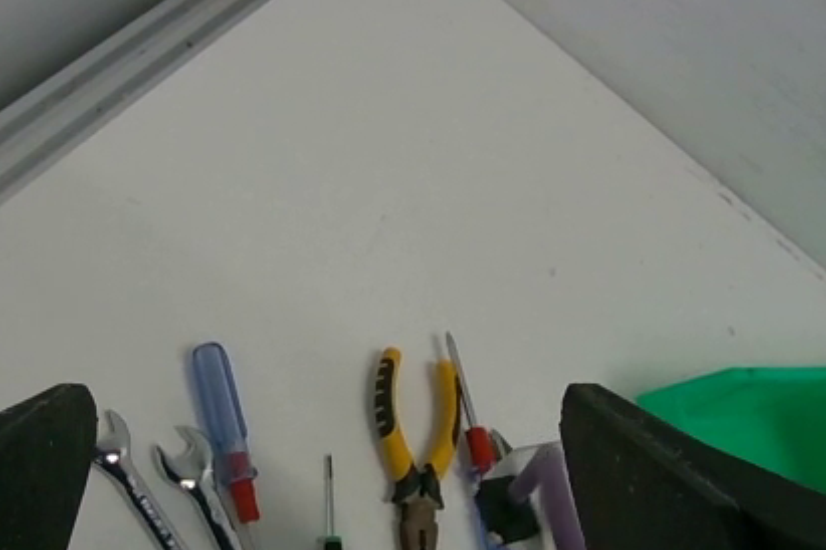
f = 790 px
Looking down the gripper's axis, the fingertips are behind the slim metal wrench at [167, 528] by 88 millimetres.
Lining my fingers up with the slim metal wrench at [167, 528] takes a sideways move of 92 millimetres left.
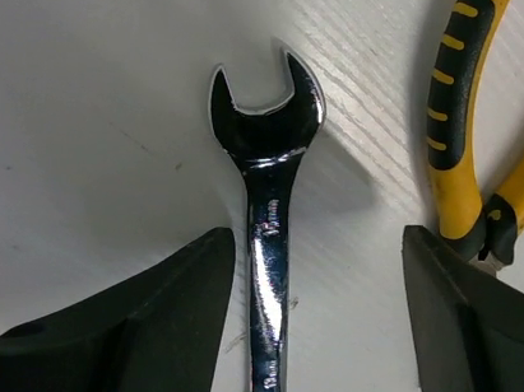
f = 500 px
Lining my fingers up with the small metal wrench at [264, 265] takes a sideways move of 16 millimetres left.
